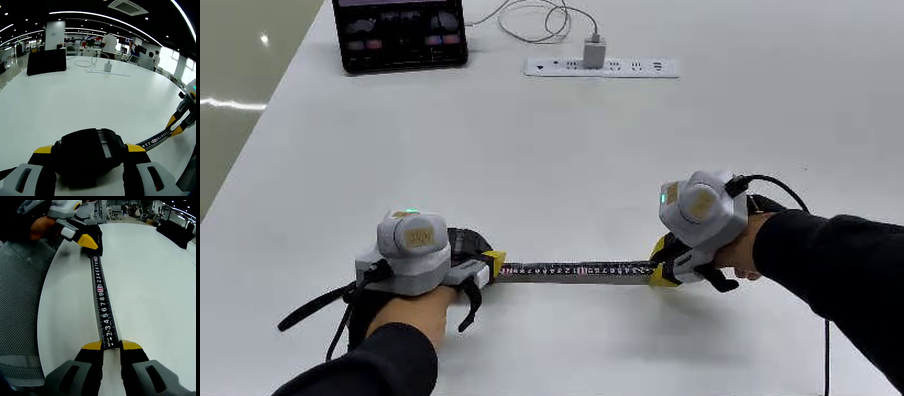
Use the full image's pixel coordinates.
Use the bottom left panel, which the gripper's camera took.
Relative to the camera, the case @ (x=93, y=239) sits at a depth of 0.18 metres.
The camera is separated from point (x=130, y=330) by 0.13 metres.
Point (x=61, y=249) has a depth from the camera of 0.29 metres.
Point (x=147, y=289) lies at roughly 0.16 metres from the camera.
